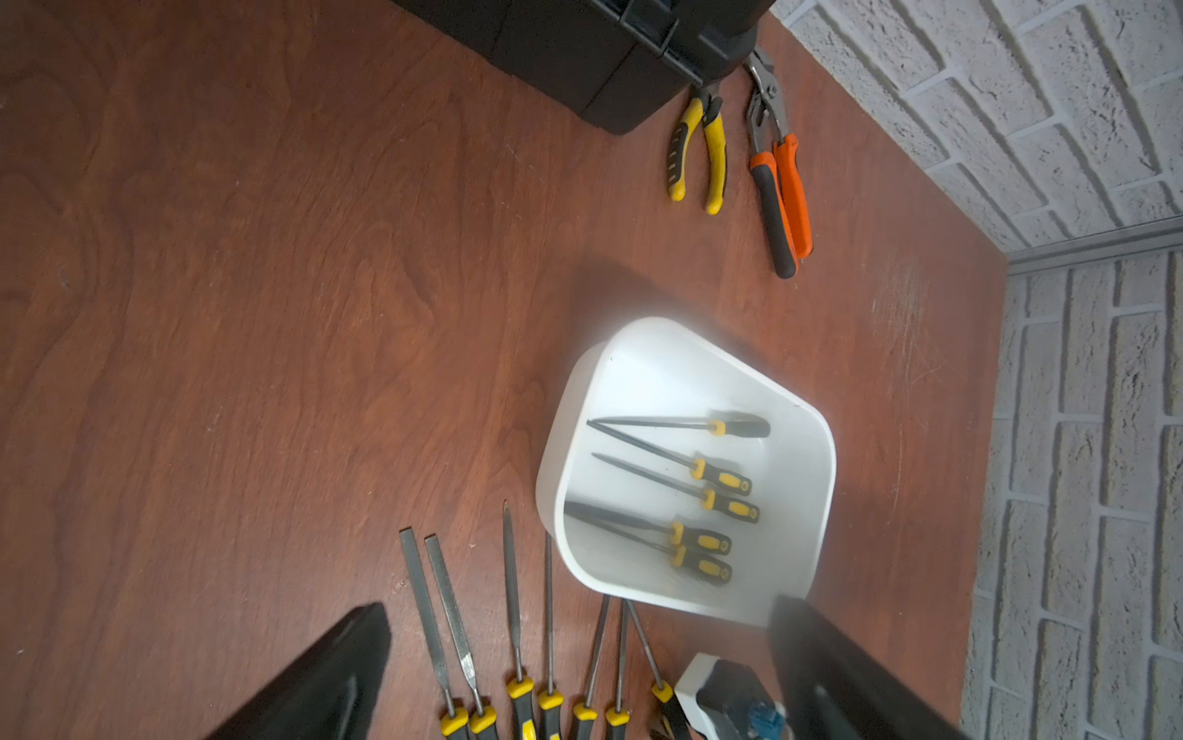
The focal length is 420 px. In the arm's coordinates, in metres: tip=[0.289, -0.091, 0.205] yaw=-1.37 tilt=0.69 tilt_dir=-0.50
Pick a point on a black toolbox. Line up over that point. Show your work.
Black toolbox: pixel (610, 55)
Where the gripper would land: (439, 475)
Offset right in the image ≈ 0.081 m
Offset up in the image ≈ 0.236 m
Image right, in the arm's axes = (cos(yaw), sin(yaw)) = (cos(-1.37), sin(-1.37)) = (0.199, -0.980)
Image up, in the arm's axes = (-sin(yaw), cos(yaw)) = (0.980, 0.199)
Move = offset right × image right + offset up × image up = 0.081 × (0.199, -0.980) + 0.236 × (0.980, 0.199) = (0.247, -0.032) m
Target = tip + move = (0.289, -0.091) + (0.247, -0.032) = (0.536, -0.123) m
Length of the move = √(0.247² + (-0.032)²) = 0.249 m
Already lined up (within 0.02 m)? 0.249 ≥ 0.02, so no
